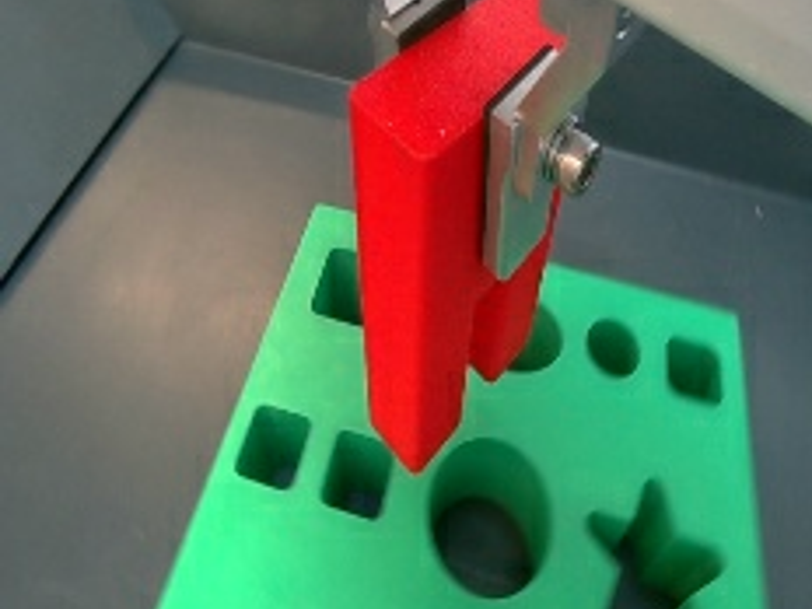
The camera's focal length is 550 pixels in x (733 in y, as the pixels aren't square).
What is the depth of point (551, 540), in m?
0.224
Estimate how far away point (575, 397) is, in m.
0.253
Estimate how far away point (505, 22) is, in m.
0.129
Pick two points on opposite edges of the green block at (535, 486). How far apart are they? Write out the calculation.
Actual size ≈ 23.2 cm
Edges: (208, 486), (750, 486)
Size in the image = 750 - 208 = 542 px
